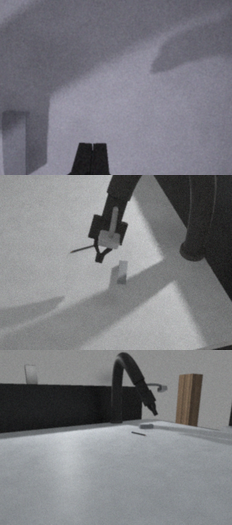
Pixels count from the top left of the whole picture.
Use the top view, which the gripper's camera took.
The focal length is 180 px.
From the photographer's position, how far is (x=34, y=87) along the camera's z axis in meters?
0.192

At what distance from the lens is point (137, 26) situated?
0.240 meters

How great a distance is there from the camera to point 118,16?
0.230 m

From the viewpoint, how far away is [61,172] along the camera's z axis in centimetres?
20.3

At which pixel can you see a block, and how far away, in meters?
[15,145], 0.163 meters

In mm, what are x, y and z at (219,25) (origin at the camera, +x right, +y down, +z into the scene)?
(217, -130, 312)

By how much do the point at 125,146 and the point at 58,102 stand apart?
0.110 metres

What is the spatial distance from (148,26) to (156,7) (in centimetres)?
4.0

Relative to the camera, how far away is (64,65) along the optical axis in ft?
0.672

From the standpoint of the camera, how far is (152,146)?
25.2 cm

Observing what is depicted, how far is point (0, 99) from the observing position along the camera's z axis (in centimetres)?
17.7

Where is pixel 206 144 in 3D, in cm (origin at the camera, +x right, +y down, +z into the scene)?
(17.7, 10.6, 30.0)

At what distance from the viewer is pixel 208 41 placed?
0.971 feet

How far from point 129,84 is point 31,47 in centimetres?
13.3
